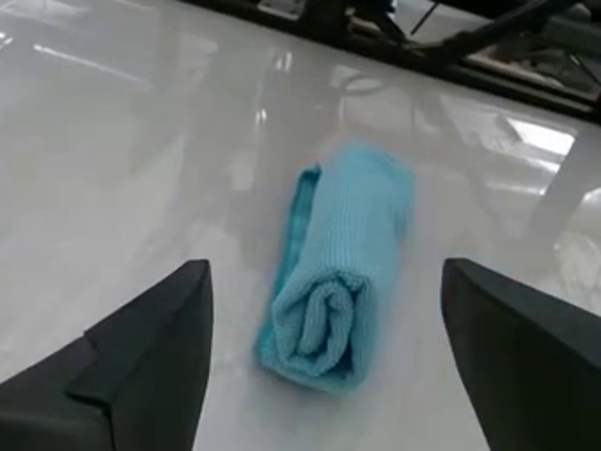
Of the spot at pixel [41, 15] and the spot at pixel [29, 102], which one is farther from the camera?
A. the spot at pixel [41, 15]
B. the spot at pixel [29, 102]
A
i need the depth for the spot at pixel [394, 36]
A. 27 inches
B. 13 inches
A
In this photo, does the spot at pixel [529, 272] lie less than 6.6 inches from the point the shot was taken from?
A. Yes
B. No
B
Between the spot at pixel [29, 102] and the spot at pixel [529, 272], how far is it?
A. 14 inches
B. 99 inches
C. 52 inches
D. 28 inches
A
From where this photo was taken, how far away is the spot at pixel [378, 215]?
A. 18 inches
B. 29 inches
C. 7 inches
D. 12 inches
D
Given 2 inches, is the spot at pixel [493, 350] nearer the camera than that?
A. No
B. Yes
A
If I'm looking through this camera, how far away is the spot at pixel [218, 48]?
A. 8 inches
B. 23 inches
C. 5 inches
D. 14 inches
B
How far is the spot at pixel [378, 215] away from the spot at pixel [41, 15]?
A. 9 inches
B. 30 inches
C. 56 inches
D. 16 inches
D
